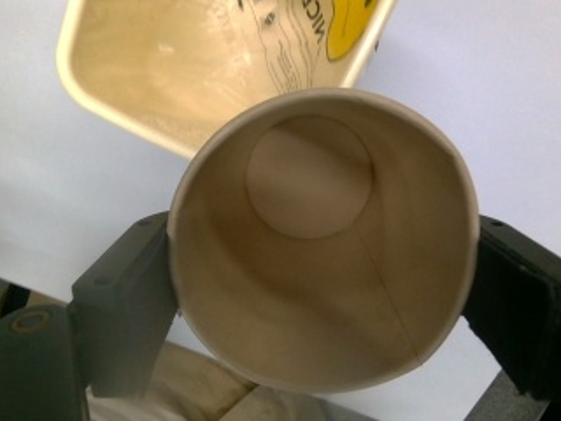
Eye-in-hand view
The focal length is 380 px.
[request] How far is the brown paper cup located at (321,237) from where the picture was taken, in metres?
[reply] 0.161 m
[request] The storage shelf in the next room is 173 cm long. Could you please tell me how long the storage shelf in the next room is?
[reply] 173 cm
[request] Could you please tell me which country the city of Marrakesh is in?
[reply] Marrakesh is in Morocco.
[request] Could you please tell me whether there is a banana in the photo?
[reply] No, there isn't.
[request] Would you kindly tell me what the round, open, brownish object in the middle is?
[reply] It is an empty paper cup, seen from above.
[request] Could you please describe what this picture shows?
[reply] An empty paper cup is held between two dark gripper fingers above a pale surface, with a cream-coloured container with a yellow printed design behind it.
